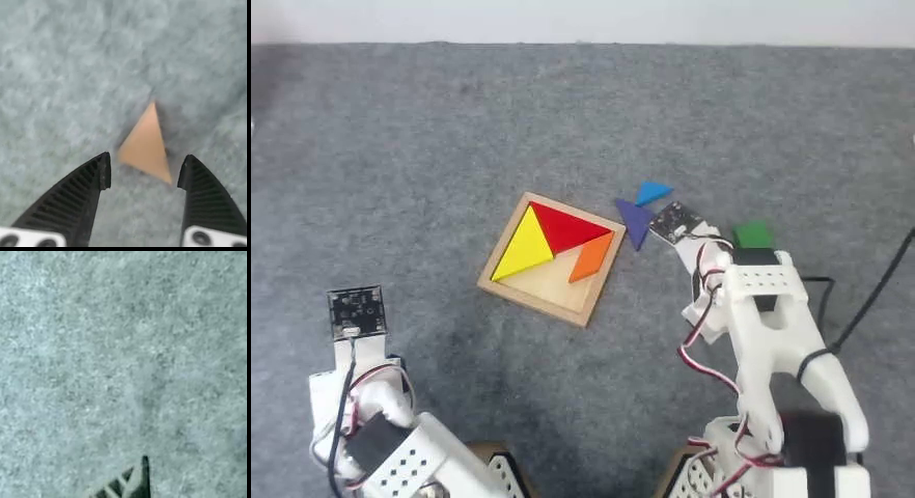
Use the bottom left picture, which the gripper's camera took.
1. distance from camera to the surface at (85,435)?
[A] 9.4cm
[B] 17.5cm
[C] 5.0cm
B
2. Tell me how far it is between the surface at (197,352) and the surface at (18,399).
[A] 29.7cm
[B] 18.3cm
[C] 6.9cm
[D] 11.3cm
C
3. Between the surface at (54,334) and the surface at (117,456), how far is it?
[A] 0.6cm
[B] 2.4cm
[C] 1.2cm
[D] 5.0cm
D
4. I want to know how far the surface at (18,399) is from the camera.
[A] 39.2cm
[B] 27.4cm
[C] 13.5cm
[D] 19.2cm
D
